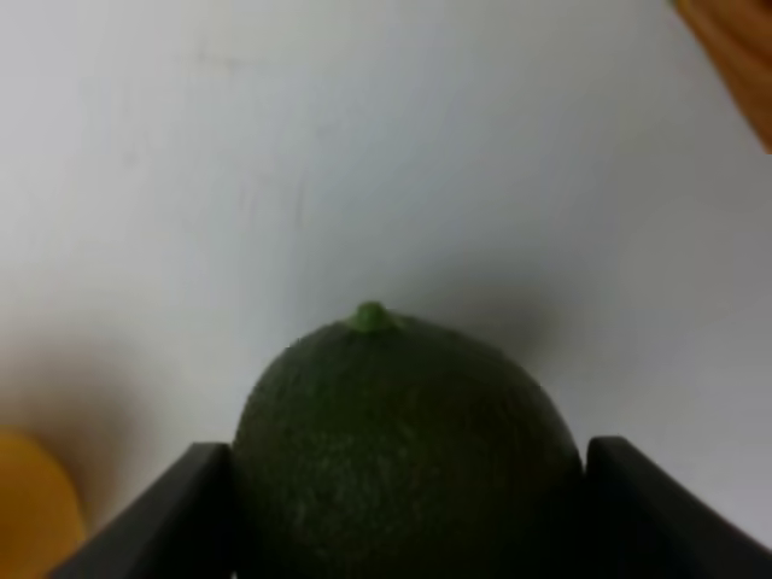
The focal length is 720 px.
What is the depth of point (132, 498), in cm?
16.7
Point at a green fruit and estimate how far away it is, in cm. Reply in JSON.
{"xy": [401, 451], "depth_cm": 9.3}
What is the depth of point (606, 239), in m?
0.141
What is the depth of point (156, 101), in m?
0.131
